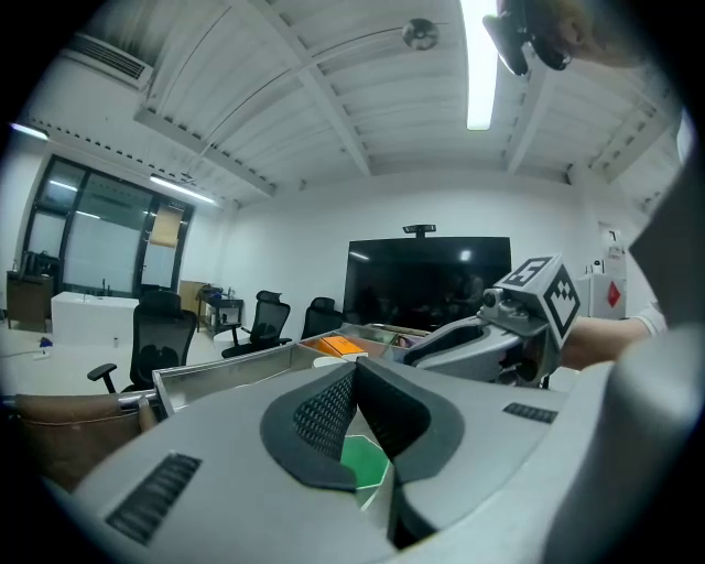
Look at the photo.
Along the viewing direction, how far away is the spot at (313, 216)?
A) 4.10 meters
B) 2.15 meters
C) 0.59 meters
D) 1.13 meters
B
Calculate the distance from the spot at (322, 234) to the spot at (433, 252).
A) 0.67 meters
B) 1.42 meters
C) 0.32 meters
B
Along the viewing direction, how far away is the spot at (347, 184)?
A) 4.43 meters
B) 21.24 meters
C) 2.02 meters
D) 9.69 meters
C
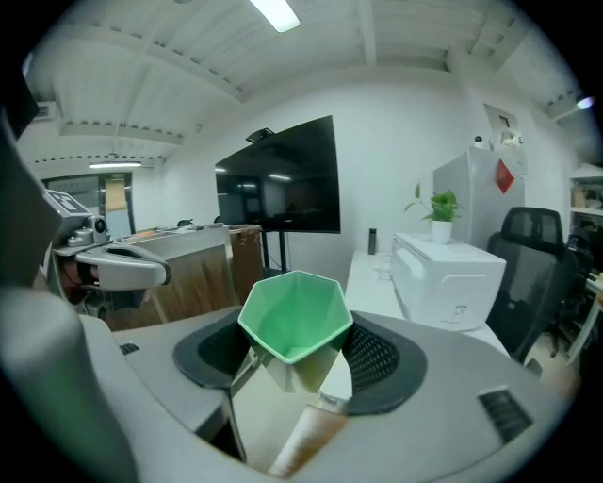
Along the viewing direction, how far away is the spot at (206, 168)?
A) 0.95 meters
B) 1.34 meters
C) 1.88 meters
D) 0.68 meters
C
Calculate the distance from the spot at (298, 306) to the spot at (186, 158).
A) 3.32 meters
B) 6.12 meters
A
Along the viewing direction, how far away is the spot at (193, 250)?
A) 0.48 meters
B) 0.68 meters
A
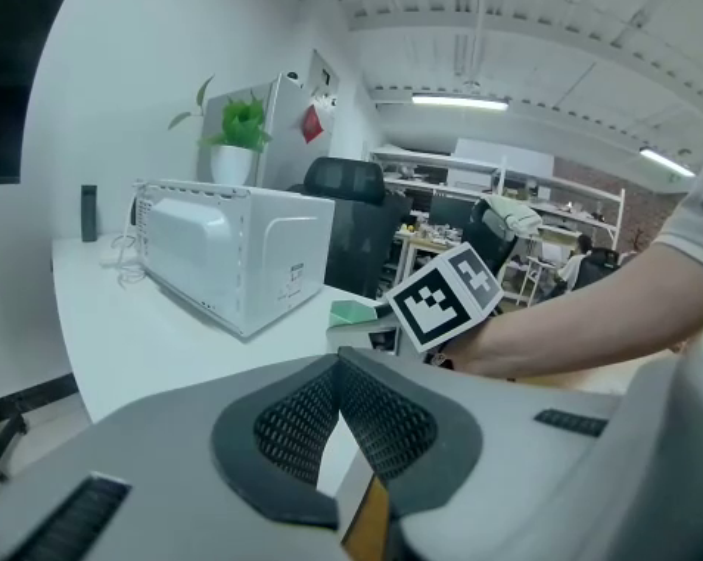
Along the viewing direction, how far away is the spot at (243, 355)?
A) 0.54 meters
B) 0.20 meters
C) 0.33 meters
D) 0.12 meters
C
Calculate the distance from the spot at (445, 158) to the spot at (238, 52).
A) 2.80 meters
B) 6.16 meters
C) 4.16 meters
A
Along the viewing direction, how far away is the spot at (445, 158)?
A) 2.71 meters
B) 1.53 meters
A
